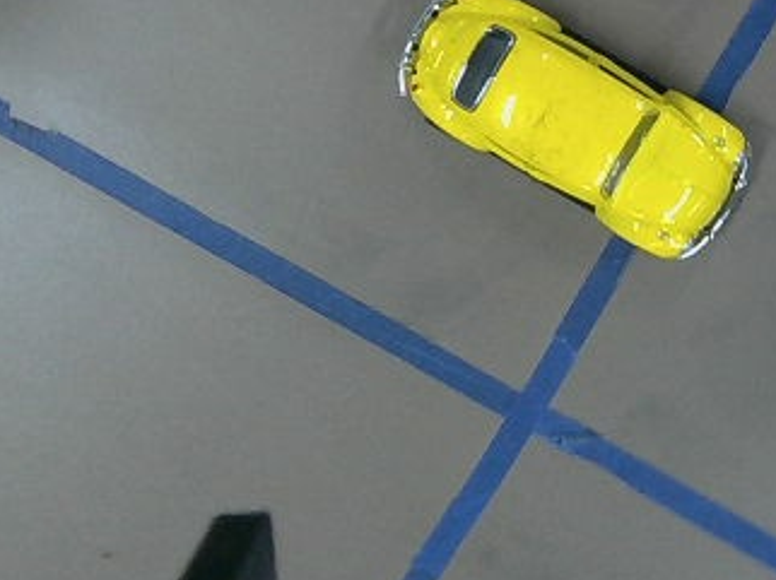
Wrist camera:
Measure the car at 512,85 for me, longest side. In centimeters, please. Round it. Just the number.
11
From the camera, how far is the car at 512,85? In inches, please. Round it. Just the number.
13
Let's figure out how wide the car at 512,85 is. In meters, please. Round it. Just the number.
0.04
